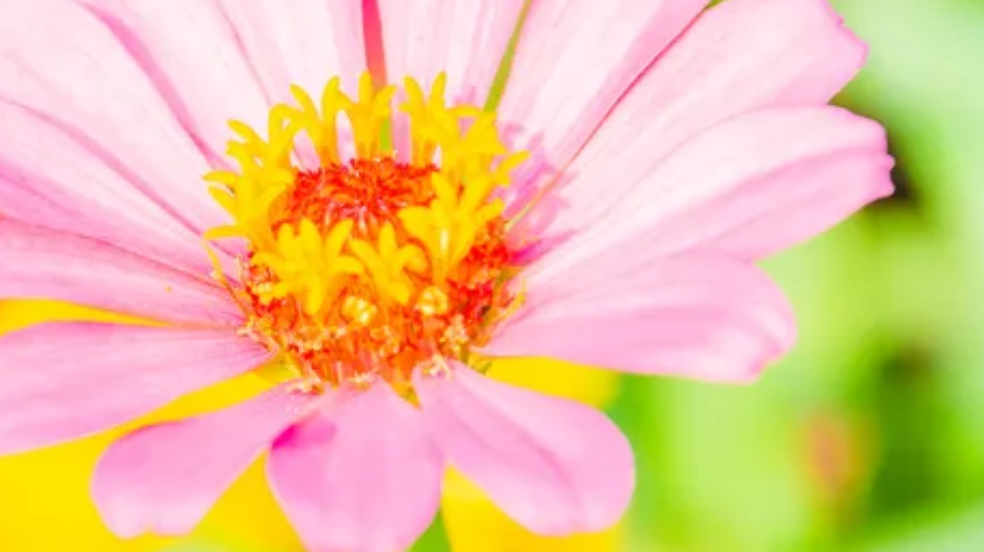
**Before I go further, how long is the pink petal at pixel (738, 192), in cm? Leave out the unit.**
2.2

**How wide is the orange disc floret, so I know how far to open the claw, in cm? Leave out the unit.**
2.0

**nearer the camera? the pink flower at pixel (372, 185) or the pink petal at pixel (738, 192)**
pink petal

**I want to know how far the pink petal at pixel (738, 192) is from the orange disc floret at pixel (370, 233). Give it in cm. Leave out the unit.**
3.5

